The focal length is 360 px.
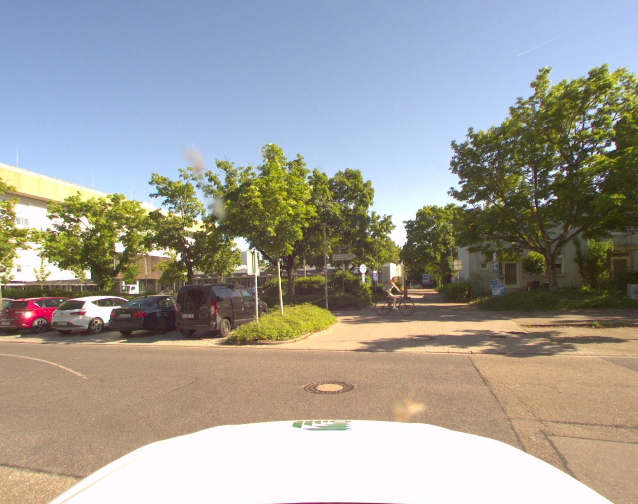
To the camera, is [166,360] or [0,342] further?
[0,342]

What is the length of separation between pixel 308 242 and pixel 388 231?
17287mm

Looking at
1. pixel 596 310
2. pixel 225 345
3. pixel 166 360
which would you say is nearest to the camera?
pixel 166 360

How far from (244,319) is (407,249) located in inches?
1639

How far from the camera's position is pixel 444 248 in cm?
4643

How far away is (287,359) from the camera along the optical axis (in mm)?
7821

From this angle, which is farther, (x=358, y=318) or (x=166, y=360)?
(x=358, y=318)

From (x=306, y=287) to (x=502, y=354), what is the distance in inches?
645

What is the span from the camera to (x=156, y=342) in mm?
11359

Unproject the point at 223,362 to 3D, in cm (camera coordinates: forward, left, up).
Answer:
(761, 207, -237)

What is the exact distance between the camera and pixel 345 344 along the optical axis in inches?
383

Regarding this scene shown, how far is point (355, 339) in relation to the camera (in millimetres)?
10490

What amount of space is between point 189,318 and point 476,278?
2552 cm

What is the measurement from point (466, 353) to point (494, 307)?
32.3 feet

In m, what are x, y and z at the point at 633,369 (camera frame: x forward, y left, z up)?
(6.18, -5.49, -2.02)

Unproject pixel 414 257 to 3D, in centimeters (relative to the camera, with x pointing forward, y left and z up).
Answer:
(4773, -1259, -76)

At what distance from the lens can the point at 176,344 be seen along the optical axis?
421 inches

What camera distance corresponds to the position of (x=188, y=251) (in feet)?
82.0

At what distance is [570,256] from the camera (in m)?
25.7

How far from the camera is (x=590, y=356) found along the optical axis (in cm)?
737

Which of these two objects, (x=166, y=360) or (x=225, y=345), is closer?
(x=166, y=360)

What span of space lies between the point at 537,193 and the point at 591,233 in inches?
217

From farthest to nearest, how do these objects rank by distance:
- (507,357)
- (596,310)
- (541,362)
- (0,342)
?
1. (596,310)
2. (0,342)
3. (507,357)
4. (541,362)
